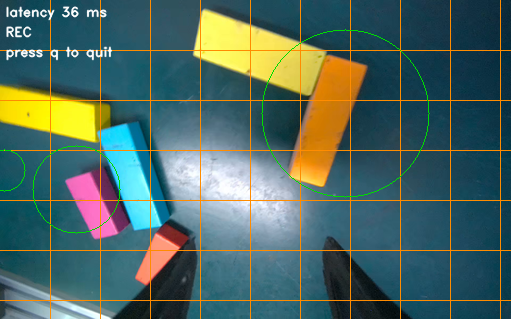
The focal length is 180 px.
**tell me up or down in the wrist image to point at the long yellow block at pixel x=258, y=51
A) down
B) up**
B)

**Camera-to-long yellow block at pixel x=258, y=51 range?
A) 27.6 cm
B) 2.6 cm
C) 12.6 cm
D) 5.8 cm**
C)

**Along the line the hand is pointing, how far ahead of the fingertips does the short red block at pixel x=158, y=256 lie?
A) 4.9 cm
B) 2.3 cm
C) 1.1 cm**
A)

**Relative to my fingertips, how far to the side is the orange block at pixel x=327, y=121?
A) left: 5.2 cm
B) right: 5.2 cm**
B)

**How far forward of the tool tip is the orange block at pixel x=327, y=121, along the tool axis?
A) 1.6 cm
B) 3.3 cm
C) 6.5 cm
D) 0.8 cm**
C)

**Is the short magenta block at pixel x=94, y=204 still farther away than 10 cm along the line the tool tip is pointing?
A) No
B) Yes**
A)

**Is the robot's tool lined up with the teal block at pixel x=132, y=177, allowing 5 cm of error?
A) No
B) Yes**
A)

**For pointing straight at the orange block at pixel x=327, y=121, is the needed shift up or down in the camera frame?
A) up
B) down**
A)

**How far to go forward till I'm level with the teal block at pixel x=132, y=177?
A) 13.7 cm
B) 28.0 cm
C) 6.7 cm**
C)

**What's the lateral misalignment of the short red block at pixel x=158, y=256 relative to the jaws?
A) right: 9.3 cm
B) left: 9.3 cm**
B)

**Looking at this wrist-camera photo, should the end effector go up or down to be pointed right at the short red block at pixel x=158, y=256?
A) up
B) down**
B)

